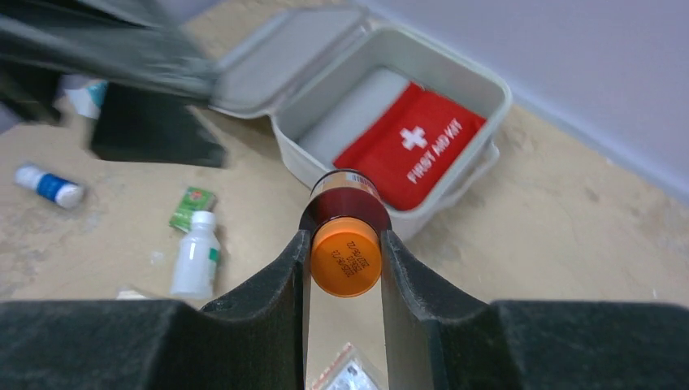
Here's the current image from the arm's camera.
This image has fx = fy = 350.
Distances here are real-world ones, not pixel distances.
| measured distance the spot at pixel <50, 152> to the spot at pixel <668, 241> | 85.5cm |
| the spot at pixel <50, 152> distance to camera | 51.0cm |
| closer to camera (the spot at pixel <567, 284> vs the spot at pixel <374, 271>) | the spot at pixel <374, 271> |
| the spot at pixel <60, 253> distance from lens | 44.3cm |
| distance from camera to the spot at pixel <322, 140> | 50.4cm |
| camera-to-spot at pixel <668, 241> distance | 44.5cm |
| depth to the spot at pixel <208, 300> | 41.3cm |
